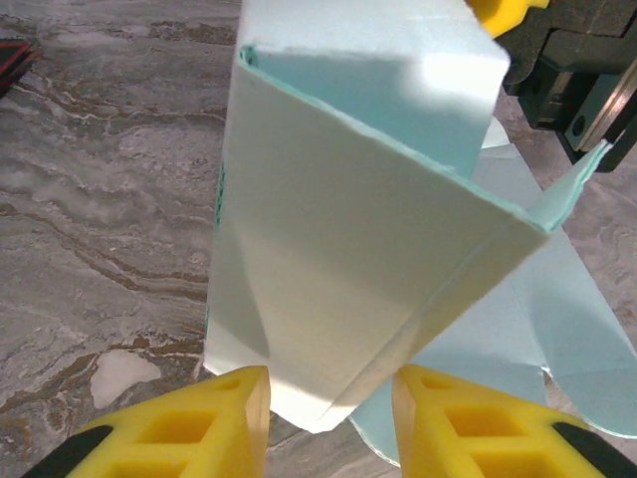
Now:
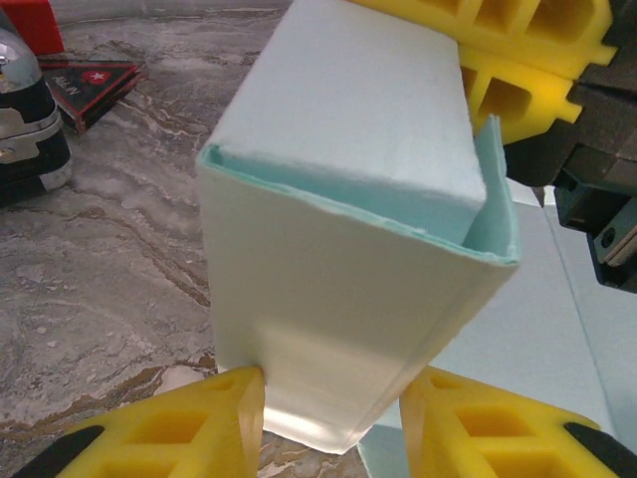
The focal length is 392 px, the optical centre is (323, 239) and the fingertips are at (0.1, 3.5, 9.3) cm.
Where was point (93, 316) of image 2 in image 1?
[16, 314]
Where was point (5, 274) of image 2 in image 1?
out of view
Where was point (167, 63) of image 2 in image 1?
[64, 39]
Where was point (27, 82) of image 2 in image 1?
out of view
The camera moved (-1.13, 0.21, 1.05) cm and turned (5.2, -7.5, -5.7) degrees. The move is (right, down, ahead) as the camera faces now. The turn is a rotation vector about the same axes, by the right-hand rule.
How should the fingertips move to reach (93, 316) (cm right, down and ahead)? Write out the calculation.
In image 1: (16, 314)
Lens distortion: small
Without the rotation = (16, 314) rotated by (-5.2, 7.5, 5.7) degrees = (80, 317)
Parallax in x = 80 - 93 = -13 px
Pixels from centre = 80 - 323 = -243 px
Depth = (focal length * move right - pixels from centre * move ahead) / parallax = (392 * (-1.13) - (-243) * 1.05) / (-13) = (-442.96 - (-255.15)) / (-13) = -187.81 / (-13) = 14.4 cm
Right of the camera = (x - centre x) * depth / focal length = (93 - 323) * 14.4 / 392 = -8.4 cm
Down from the camera = (y - centre y) * depth / focal length = (316 - 239) * 14.4 / 392 = 2.8 cm
Offset = (right, down, depth) - fingertips = (-8.4, 2.8, 14.4) - (0.1, 3.5, 9.3) = (-8.5, -0.7, 5.1) cm
Would the fingertips close on that exact spot? no
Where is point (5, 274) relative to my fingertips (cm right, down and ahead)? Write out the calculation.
In image 1: out of view, so can't triangulate
Estimated depth ≈ 14.2 cm
Right of the camera ≈ -11.7 cm
Down from the camera ≈ 1.3 cm
Offset = (right, down, depth) - fingertips = (-11.7, 1.3, 14.2) - (0.1, 3.5, 9.3) = (-11.8, -2.2, 4.9) cm
Would the fingertips close on that exact spot? no
